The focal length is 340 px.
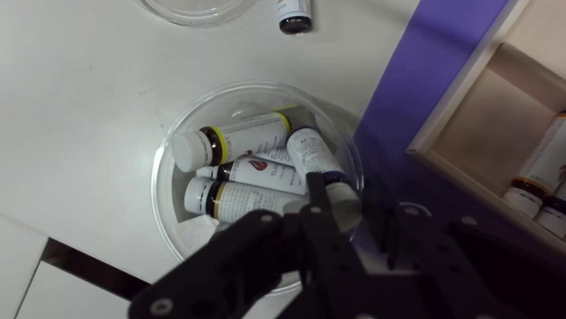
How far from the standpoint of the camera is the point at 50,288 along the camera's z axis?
0.879 ft

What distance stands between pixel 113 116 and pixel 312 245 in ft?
0.740

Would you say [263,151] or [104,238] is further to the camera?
[104,238]

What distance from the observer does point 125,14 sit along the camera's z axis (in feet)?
0.868

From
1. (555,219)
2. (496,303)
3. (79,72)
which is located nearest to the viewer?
(496,303)

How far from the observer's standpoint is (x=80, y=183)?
0.879 feet

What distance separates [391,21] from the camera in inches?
10.13

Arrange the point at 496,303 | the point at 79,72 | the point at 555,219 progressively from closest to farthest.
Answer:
1. the point at 496,303
2. the point at 555,219
3. the point at 79,72

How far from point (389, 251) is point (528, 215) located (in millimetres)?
156

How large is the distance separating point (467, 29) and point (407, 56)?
4.9 centimetres

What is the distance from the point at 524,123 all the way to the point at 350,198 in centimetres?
17.3

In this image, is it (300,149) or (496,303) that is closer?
(496,303)

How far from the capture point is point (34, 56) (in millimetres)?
268

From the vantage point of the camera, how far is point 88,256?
0.271m

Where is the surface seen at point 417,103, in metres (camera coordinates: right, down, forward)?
(0.101, -0.042, 0.256)

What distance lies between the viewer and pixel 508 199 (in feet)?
0.780

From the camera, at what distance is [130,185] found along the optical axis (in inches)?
10.49

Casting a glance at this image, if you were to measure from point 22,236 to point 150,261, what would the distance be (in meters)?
0.103

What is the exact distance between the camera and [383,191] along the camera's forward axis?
0.478ft

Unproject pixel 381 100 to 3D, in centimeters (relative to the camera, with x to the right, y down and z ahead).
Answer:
(7.4, -4.4, 25.7)

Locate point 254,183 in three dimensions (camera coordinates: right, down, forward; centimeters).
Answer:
(-1.8, 1.5, 21.2)

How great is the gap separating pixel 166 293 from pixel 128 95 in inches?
8.60

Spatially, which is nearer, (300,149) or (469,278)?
(469,278)
